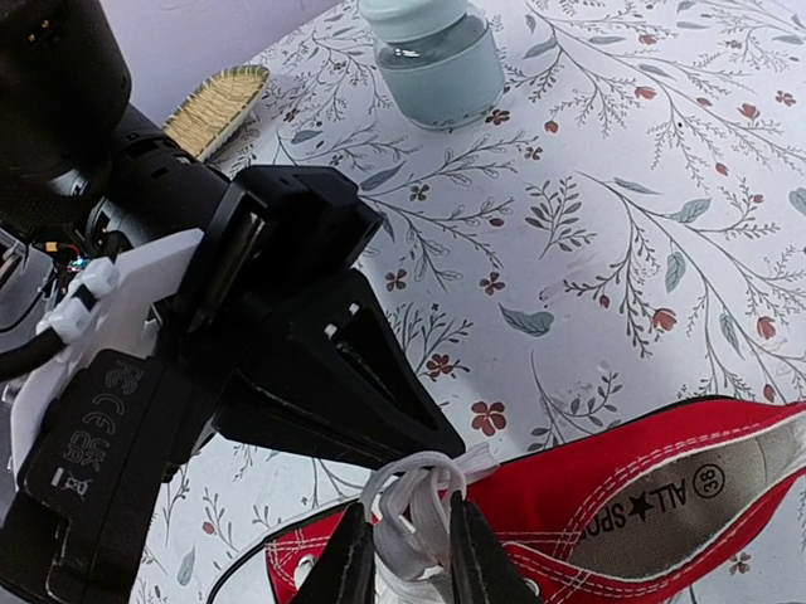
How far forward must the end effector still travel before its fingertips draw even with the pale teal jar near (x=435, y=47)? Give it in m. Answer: 0.207 m
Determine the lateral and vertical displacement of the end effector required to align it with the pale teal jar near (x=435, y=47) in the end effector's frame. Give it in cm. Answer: right: 1.8 cm and up: 12.7 cm
